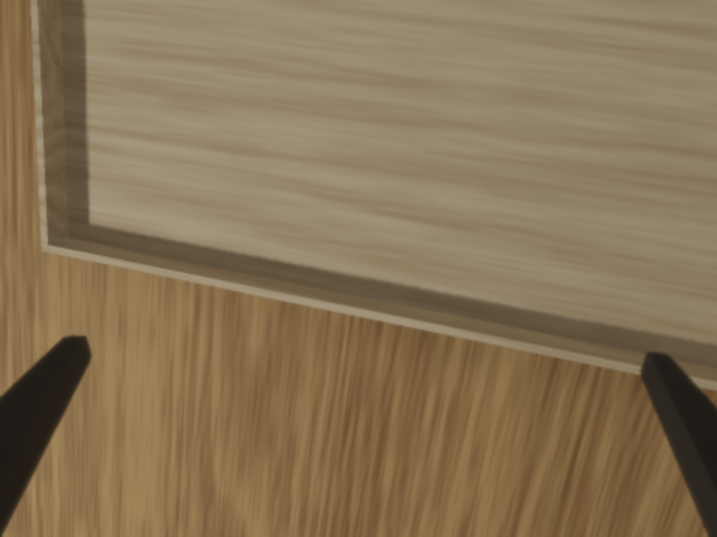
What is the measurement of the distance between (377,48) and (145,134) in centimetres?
9.6

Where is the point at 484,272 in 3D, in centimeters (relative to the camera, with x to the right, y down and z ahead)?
(4.4, 0.1, 23.6)

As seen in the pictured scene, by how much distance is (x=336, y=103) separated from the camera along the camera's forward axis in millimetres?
235

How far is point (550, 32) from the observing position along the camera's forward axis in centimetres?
20.9

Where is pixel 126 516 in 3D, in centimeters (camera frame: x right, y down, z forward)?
(-10.9, 11.7, 32.2)

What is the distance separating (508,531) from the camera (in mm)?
265

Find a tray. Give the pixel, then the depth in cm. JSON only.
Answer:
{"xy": [474, 164], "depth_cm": 22.7}

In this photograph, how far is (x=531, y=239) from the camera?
0.749 feet

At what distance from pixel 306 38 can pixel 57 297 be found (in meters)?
0.16

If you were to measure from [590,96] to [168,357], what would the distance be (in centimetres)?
19.6

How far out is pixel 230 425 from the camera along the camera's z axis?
290mm

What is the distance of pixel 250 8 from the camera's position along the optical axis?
0.772 ft

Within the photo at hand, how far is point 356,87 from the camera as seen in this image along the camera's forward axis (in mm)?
232

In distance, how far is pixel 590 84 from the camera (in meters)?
0.21

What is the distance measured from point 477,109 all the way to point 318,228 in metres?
0.07
